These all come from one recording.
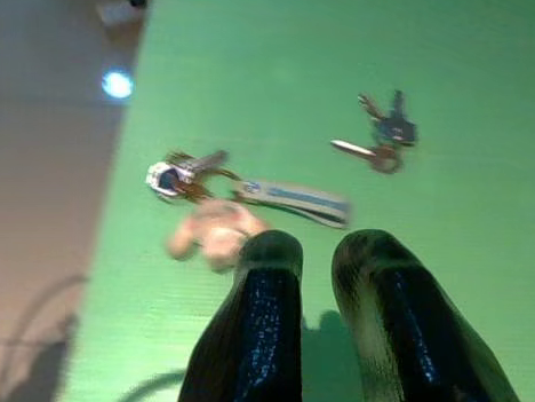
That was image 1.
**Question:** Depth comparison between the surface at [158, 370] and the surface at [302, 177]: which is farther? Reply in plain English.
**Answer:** The surface at [302, 177] is the more distant one.

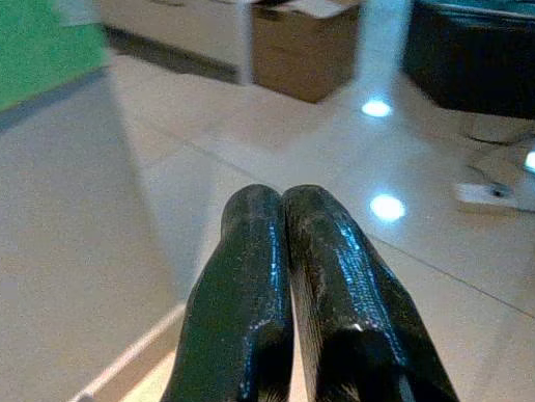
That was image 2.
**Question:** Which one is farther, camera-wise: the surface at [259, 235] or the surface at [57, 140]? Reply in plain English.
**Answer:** The surface at [57, 140].

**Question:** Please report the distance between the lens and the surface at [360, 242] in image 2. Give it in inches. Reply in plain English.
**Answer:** 2.9 inches, roughly.

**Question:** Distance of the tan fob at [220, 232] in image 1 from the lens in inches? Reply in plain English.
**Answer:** Estimated at 7.8 inches.

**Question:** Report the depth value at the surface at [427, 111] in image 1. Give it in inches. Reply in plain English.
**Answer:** 9.9 inches, roughly.

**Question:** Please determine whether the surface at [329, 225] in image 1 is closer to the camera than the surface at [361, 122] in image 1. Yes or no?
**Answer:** Yes.

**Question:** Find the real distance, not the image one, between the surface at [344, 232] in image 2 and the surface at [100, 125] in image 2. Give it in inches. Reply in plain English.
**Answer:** 20.6 inches

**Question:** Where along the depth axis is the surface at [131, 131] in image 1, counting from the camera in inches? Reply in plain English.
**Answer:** Roughly 9.1 inches.

